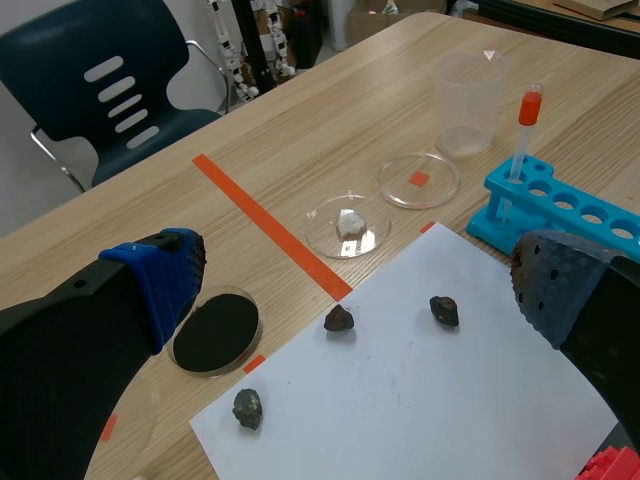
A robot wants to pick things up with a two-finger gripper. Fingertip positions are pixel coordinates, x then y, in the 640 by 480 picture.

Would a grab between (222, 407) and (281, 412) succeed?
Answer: Yes

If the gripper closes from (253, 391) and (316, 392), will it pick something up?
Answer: No

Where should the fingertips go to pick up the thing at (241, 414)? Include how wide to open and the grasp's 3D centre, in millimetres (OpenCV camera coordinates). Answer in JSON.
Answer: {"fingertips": [[226, 411], [276, 410]], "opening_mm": 40, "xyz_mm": [-56, 128, 305]}

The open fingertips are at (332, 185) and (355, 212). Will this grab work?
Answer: No

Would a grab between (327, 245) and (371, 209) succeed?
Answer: Yes

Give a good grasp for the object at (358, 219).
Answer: [[327, 228], [374, 221]]

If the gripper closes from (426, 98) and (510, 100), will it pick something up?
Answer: Yes

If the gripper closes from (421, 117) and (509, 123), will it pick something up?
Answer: No

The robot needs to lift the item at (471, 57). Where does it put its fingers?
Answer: [[428, 91], [512, 92]]

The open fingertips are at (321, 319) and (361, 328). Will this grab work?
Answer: Yes

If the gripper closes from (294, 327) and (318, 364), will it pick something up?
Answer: No

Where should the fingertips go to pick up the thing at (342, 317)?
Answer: [[313, 330], [365, 317]]

